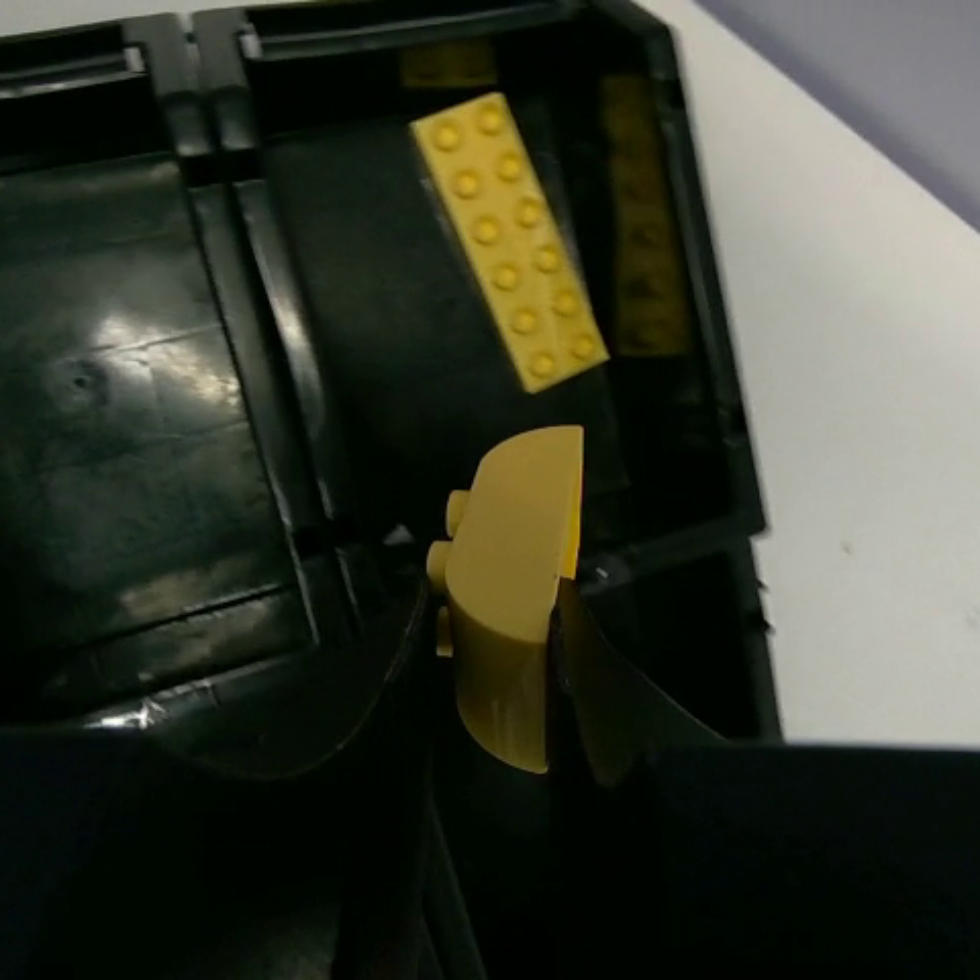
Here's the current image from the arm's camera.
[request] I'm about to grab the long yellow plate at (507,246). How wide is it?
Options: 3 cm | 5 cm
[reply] 3 cm
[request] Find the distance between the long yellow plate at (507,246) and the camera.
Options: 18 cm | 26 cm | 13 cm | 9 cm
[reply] 26 cm
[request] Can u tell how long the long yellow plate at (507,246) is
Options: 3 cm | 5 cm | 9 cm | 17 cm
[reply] 9 cm
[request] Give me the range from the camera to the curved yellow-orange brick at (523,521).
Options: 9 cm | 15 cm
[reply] 15 cm
